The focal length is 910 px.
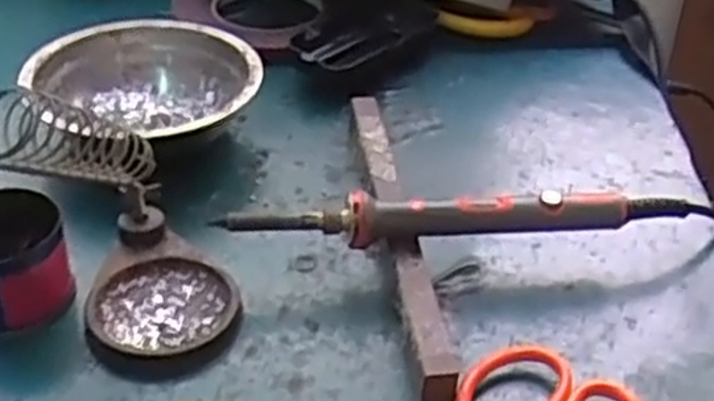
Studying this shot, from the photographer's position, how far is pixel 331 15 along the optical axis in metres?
0.61

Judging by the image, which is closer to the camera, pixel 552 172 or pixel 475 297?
pixel 475 297

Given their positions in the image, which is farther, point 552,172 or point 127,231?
point 552,172

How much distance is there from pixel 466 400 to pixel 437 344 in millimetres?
26

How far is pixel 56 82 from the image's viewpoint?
0.52m

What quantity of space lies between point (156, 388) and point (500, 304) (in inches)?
6.45

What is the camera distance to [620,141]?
1.771 feet

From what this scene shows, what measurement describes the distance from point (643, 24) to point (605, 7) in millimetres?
32

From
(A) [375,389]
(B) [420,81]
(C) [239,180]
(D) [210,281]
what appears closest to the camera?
(A) [375,389]

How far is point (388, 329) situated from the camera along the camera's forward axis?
418mm

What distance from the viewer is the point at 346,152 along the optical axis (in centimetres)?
51.8

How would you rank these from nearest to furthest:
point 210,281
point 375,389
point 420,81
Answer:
point 375,389 → point 210,281 → point 420,81

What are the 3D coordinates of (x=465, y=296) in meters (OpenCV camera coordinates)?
(0.052, 0.046, 0.434)

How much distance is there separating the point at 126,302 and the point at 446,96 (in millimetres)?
256

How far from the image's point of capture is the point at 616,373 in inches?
15.59

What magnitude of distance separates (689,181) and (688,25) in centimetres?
31.5

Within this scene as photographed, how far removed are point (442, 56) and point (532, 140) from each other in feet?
0.35

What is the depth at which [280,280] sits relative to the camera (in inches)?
17.26

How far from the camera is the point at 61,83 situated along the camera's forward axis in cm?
52.0

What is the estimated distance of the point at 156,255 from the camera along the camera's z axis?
0.43 meters

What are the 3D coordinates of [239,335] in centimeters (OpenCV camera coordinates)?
(-5.2, 6.0, 40.6)

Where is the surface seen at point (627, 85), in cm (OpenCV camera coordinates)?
(17.7, -7.5, 58.7)

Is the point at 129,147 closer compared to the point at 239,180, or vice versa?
the point at 129,147
